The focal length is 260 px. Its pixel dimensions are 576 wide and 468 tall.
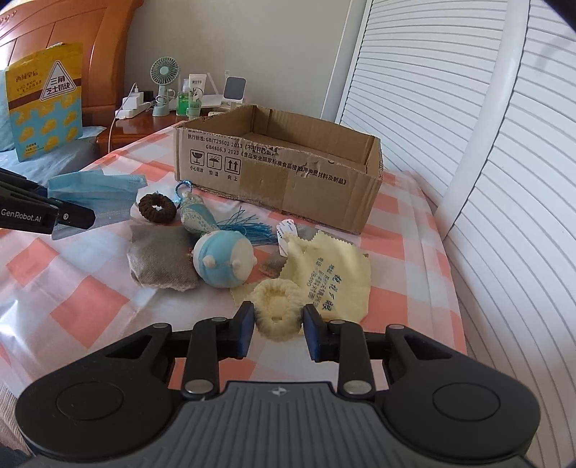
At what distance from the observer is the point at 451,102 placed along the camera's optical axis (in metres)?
0.403

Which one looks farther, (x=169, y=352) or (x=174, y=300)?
(x=174, y=300)

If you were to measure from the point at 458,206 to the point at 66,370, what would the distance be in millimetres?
487

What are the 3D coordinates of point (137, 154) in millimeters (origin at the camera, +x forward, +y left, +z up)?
(392, 241, 157)

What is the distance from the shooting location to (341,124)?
97.5 centimetres

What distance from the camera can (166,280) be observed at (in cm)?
19.8

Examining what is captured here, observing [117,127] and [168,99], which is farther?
[168,99]

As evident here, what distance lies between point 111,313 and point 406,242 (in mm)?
334

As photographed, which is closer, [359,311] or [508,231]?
[359,311]

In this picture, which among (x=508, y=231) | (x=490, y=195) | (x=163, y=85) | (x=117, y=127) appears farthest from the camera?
(x=163, y=85)

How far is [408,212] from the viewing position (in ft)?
1.273

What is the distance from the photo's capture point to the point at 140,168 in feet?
1.183

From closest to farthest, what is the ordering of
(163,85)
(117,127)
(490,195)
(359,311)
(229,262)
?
(229,262), (359,311), (490,195), (117,127), (163,85)

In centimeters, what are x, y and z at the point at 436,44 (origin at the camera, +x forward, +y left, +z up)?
(40.3, -36.3, 46.6)

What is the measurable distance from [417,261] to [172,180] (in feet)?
1.112

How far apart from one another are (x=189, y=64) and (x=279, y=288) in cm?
107.4

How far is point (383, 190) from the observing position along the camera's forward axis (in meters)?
0.434

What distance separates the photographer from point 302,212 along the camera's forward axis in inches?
12.23

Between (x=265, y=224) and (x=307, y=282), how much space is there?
109 mm

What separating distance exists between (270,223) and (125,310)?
18.3cm

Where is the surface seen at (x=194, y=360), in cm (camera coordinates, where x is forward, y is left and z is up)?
(6.8, 2.4, -3.2)

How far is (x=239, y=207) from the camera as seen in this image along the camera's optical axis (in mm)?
318

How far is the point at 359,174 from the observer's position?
262 mm
